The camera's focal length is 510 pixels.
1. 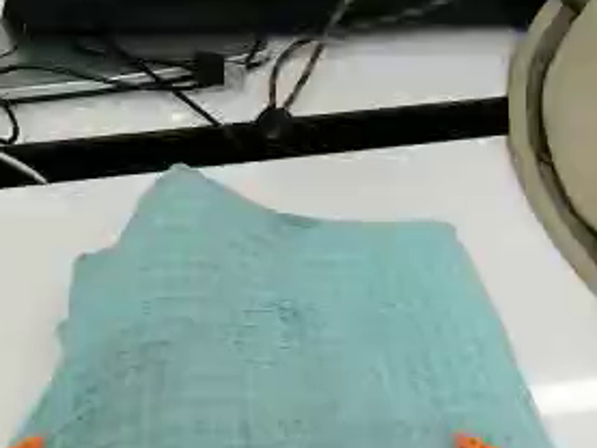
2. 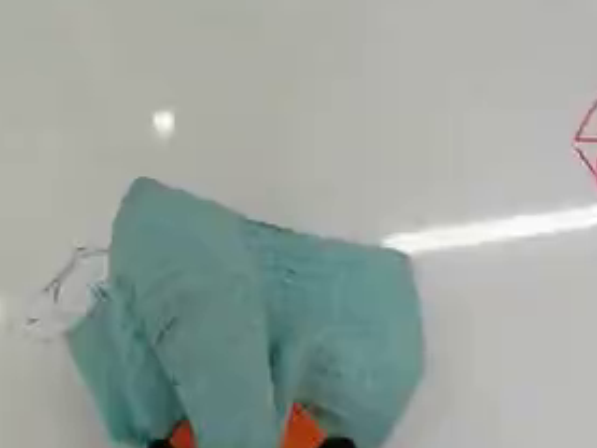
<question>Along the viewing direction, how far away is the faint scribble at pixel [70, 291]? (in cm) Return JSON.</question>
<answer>{"estimate_cm": 24.9}</answer>
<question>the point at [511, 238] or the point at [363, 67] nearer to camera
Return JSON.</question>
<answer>{"estimate": "point at [511, 238]"}</answer>
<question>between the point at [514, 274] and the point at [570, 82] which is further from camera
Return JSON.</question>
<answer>{"estimate": "point at [570, 82]"}</answer>
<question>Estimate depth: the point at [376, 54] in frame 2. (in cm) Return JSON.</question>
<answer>{"estimate_cm": 34.3}</answer>
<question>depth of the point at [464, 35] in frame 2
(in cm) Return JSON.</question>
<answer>{"estimate_cm": 35.6}</answer>
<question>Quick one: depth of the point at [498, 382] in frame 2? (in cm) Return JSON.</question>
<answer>{"estimate_cm": 24.9}</answer>
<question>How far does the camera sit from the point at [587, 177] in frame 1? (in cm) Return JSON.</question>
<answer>{"estimate_cm": 28.6}</answer>
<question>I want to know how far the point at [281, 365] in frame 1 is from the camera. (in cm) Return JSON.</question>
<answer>{"estimate_cm": 17.5}</answer>
